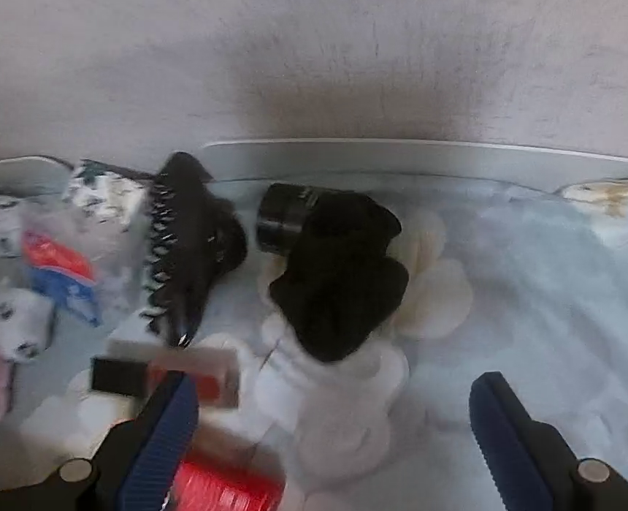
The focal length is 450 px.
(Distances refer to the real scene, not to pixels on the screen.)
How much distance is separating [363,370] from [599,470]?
0.489ft

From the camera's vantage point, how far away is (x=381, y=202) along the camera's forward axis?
0.224 meters

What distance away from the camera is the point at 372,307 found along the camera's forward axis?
19.4 centimetres

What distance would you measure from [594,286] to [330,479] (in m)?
0.161

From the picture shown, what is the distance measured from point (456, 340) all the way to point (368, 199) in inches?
3.14

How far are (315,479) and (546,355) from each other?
127 millimetres

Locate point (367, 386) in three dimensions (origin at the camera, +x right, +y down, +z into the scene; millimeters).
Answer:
(25, 62, 207)

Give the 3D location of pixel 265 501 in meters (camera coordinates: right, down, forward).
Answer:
(-0.022, 0.107, 0.176)

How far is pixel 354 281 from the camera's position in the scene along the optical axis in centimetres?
19.6

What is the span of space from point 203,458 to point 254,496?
39 millimetres

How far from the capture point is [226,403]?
21.7 cm

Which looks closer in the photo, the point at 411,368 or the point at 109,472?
the point at 109,472

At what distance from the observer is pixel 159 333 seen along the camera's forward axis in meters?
0.225

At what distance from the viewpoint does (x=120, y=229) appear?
240mm

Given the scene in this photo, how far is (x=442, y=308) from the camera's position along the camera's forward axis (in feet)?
0.692

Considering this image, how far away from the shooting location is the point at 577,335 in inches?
7.62

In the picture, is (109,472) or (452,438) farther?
(452,438)

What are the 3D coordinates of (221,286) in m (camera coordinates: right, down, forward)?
(-0.048, 0.016, 0.233)

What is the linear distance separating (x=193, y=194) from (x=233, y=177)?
24 millimetres

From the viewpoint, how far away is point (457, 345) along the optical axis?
20.5 cm
